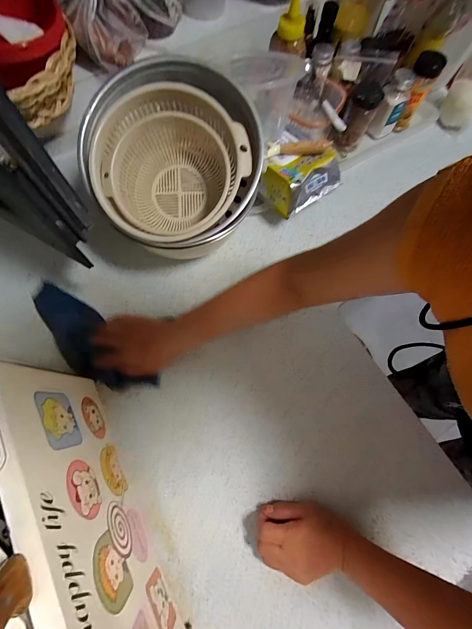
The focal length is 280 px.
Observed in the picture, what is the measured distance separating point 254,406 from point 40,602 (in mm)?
315

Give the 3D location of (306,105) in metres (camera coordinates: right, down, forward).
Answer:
(0.143, -0.426, 0.573)

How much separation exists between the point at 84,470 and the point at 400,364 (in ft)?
3.228

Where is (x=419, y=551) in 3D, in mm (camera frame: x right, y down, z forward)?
(262, 337, 401)

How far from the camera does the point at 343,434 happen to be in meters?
0.441

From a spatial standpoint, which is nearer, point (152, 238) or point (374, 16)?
point (152, 238)

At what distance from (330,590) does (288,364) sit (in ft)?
1.021

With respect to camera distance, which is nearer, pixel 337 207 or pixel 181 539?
pixel 181 539

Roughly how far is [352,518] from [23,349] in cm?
58.7

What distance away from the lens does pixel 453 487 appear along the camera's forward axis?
423 millimetres

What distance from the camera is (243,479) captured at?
0.425 m

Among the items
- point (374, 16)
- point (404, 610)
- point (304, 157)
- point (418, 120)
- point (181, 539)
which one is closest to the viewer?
point (404, 610)

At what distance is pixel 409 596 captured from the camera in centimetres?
29.7

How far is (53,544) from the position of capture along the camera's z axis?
0.211 metres

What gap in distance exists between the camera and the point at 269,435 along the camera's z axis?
1.459 ft

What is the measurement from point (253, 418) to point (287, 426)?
54 mm

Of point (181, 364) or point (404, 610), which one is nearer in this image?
point (404, 610)

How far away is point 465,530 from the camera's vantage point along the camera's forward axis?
0.407 meters

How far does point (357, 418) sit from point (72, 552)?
39.1 centimetres

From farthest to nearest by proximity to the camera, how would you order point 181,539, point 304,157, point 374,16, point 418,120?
point 418,120 → point 374,16 → point 304,157 → point 181,539

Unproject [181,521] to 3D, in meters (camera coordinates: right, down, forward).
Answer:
(-0.078, 0.298, 0.406)

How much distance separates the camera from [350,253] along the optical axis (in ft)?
0.987

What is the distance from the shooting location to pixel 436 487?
16.70 inches
